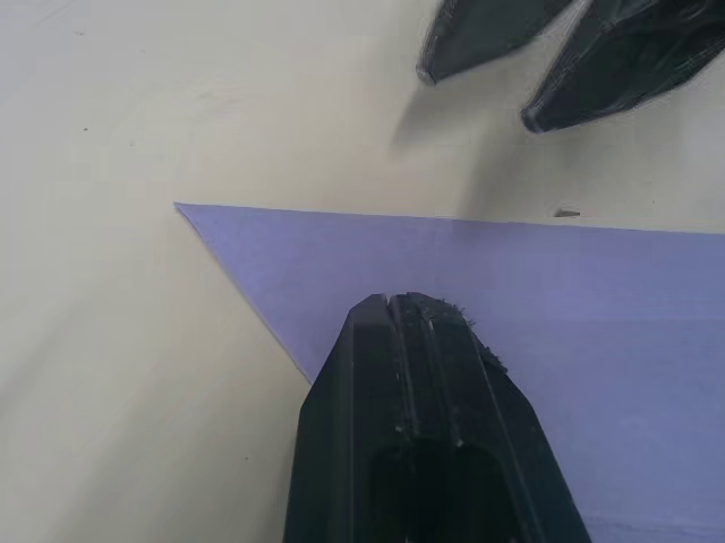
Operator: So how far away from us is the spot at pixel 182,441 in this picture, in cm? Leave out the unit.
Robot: 9.0
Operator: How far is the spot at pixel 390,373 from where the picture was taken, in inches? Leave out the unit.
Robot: 2.5
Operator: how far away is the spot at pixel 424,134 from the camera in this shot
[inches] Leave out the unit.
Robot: 5.0
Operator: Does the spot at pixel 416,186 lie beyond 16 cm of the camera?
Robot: no
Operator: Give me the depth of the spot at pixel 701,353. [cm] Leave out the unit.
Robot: 9.6
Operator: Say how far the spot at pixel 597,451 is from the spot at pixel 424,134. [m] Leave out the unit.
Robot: 0.089
